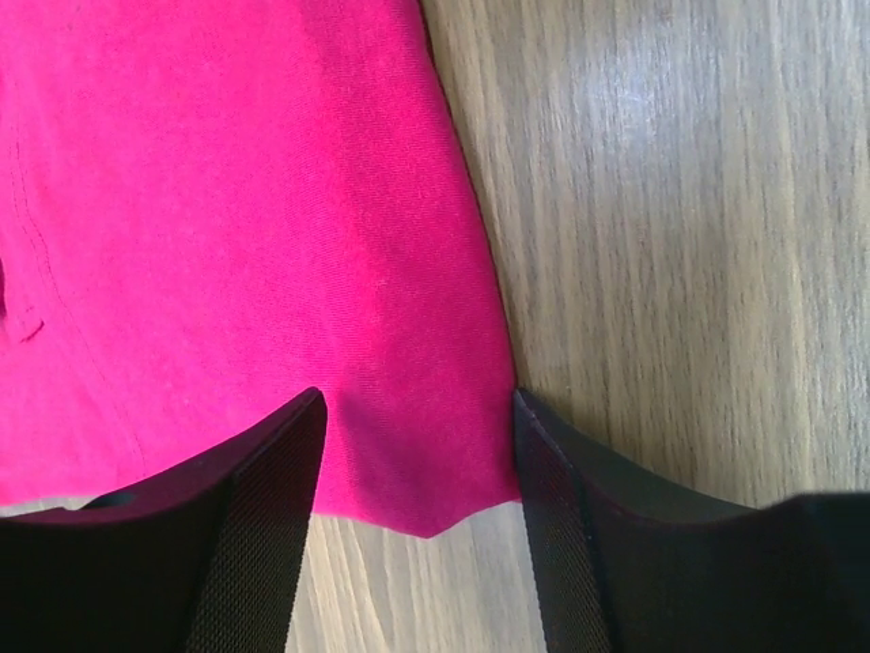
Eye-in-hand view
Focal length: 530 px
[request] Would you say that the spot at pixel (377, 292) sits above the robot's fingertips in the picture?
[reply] yes
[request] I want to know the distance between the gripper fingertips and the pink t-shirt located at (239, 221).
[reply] 87 millimetres
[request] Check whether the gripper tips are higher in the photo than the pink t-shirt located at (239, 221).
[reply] no
